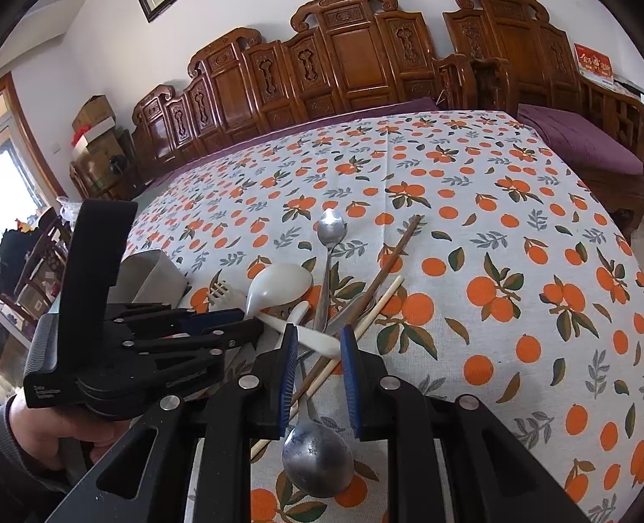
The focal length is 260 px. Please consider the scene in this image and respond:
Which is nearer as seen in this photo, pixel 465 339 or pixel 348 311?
pixel 465 339

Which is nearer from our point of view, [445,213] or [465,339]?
[465,339]

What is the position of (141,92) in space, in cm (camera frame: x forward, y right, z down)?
(126.4, -133.6, -127.6)

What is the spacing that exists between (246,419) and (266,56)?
1.475 m

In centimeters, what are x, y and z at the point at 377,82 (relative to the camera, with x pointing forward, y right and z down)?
(96.1, 25.6, -81.9)

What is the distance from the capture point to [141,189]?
60.91 inches

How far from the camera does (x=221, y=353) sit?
130 millimetres

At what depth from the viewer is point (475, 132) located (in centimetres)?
36.6

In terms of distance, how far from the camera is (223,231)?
0.355 meters

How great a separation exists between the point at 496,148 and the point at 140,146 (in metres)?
2.235

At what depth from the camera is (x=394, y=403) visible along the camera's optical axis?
6.6 cm

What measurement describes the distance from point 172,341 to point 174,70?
186.9 cm

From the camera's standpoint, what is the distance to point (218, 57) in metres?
1.036

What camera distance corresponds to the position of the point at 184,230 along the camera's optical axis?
0.413 m

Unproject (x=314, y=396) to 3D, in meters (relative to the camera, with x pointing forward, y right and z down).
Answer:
(0.157, -0.005, 0.090)

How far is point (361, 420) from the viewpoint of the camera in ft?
0.208

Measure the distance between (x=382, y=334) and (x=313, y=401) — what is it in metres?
0.067

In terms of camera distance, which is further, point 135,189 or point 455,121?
point 135,189

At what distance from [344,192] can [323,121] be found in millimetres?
902

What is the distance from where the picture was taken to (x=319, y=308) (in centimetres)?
20.8

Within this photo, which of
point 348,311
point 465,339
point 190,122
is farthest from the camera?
point 190,122

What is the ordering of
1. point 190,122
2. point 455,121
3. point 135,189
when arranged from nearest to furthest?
point 455,121 → point 190,122 → point 135,189

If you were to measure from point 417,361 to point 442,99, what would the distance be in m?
1.035
